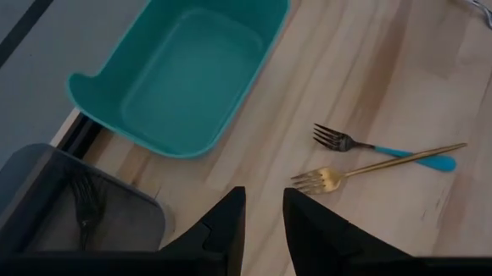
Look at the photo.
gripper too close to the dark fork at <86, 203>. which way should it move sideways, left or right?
right

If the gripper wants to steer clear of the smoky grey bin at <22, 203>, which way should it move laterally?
right

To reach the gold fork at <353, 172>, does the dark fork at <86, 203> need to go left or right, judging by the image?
right

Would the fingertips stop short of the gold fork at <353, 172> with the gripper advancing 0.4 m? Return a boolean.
false

